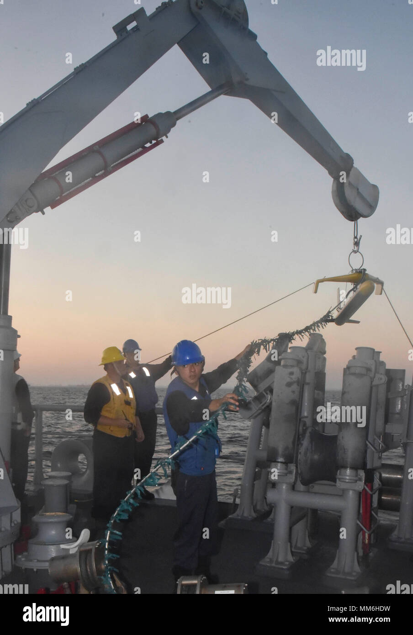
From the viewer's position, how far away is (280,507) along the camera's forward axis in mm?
4570

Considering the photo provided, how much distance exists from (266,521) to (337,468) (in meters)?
1.51

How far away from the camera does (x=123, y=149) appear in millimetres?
5176

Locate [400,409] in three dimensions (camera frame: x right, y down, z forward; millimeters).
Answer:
(1838, 870, 5297)

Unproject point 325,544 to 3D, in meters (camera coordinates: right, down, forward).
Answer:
(1.12, 2.14, 5.28)

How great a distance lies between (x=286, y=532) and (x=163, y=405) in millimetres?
1510

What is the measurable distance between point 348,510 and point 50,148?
12.4 feet

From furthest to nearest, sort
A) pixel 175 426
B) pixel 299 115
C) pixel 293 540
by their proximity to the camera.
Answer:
pixel 299 115 → pixel 293 540 → pixel 175 426

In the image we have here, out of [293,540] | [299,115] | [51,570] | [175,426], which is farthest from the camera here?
[299,115]

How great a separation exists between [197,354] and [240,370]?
74cm

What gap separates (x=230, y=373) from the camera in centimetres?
500

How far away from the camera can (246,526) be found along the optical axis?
5652 mm

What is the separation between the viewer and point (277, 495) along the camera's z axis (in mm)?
4586

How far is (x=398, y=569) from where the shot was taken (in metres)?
4.70

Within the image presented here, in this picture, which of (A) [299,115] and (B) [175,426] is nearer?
(B) [175,426]

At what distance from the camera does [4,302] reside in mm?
5453

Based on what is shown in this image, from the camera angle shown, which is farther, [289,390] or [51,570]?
[289,390]

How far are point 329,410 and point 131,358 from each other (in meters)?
2.71

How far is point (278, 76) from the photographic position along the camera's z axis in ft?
19.8

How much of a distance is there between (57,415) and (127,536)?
72686 millimetres

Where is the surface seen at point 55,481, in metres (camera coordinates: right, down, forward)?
(-1.17, 1.27, 4.34)

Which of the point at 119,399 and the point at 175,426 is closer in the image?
the point at 175,426

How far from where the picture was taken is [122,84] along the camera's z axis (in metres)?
4.98
